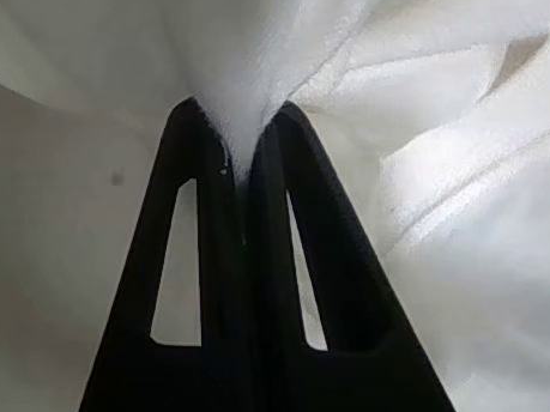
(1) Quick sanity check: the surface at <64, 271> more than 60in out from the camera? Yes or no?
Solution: no
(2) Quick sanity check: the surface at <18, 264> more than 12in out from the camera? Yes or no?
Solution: yes
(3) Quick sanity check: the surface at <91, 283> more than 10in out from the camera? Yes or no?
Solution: yes
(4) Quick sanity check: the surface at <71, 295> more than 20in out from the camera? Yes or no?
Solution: yes
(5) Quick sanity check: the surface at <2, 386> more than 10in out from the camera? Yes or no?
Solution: yes
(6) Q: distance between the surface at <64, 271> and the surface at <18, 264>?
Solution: 0.042m
